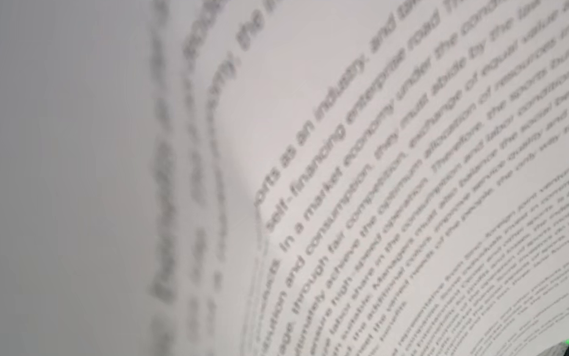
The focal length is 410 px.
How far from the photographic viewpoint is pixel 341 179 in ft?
0.262

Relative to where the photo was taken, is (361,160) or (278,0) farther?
(361,160)

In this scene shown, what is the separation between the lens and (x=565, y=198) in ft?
0.416

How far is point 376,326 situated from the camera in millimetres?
107

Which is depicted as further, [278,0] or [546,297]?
[546,297]

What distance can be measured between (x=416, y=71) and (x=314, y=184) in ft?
0.087

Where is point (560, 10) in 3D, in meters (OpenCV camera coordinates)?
(0.055, -0.030, 0.089)

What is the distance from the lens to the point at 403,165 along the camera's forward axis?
88 mm

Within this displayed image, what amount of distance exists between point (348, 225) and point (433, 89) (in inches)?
1.15

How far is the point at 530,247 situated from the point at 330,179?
91mm

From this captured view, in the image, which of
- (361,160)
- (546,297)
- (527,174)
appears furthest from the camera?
(546,297)

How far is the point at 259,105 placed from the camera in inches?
2.52

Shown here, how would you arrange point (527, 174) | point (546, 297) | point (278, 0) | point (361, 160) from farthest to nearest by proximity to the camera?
point (546, 297) → point (527, 174) → point (361, 160) → point (278, 0)

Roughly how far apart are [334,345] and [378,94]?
5.7 centimetres

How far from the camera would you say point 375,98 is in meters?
0.076

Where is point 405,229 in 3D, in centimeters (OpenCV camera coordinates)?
(2.8, 1.2, 9.7)

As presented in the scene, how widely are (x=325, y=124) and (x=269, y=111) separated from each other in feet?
0.038

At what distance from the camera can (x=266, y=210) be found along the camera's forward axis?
0.237 feet

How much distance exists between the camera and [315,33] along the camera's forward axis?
0.065m

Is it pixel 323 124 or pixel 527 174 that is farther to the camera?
pixel 527 174

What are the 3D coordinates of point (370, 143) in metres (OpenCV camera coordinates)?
(0.016, -0.006, 0.080)

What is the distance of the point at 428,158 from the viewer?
9.1 cm

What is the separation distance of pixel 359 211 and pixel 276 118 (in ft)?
0.099
